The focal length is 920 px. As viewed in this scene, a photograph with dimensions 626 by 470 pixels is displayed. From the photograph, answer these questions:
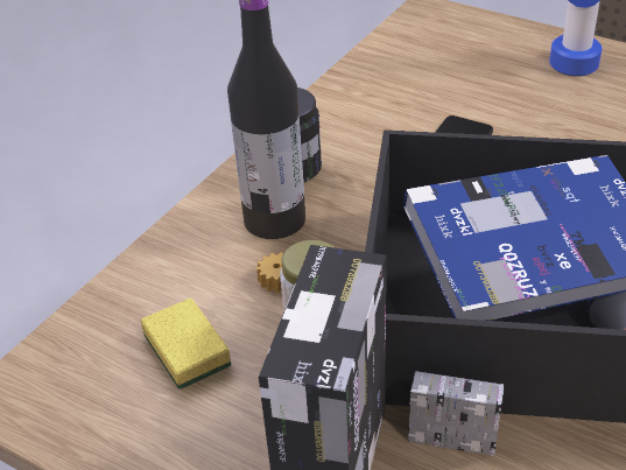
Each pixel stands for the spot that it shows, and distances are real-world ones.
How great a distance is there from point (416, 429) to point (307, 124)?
43.2 centimetres

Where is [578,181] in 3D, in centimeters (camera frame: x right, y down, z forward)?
(28.1, -5.7, 96.2)

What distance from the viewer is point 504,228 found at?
2.995ft

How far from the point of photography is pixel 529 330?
0.806 m

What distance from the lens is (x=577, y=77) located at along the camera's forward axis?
1345 millimetres

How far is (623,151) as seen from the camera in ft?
3.324

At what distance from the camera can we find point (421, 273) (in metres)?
1.037

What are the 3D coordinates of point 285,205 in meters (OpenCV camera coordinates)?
(-0.032, -0.034, 1.070)

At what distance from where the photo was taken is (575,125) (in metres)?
1.252

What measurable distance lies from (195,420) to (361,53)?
0.725m

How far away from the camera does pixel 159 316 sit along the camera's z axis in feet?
3.192

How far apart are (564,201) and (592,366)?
19.4 centimetres

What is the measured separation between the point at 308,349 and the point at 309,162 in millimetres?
505

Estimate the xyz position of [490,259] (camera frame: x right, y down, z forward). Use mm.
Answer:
(172, 24, 885)

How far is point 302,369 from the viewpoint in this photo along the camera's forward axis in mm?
670

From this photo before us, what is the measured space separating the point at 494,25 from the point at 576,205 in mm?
619

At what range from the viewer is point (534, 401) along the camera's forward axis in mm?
867

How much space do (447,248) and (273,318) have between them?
218 millimetres
